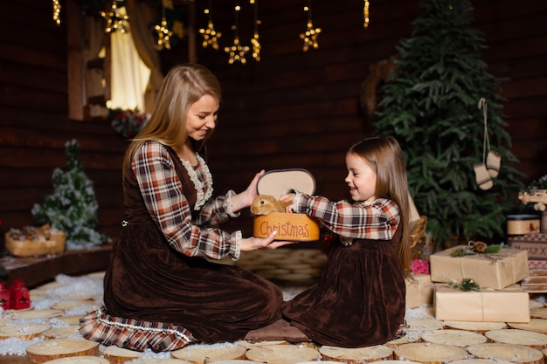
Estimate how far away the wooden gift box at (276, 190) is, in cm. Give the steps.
Edge pixels: (286, 169), (286, 240)
Real size ≈ 30.5 cm
Apparent size = 240 − 169 = 71 px
Focal length ≈ 550 px
Depth = focal length × real size / apparent size = 550 × 30.5 / 71 = 236.3 cm
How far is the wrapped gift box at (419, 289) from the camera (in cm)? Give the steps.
Edge pixels: (419, 274), (419, 306)
Real size ≈ 17.6 cm
Apparent size = 306 − 274 = 32 px
Depth = focal length × real size / apparent size = 550 × 17.6 / 32 = 302.5 cm
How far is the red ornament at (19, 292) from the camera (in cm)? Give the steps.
Edge pixels: (19, 279), (19, 309)
Real size ≈ 17.0 cm
Apparent size = 309 − 279 = 30 px
Depth = focal length × real size / apparent size = 550 × 17.0 / 30 = 311.7 cm
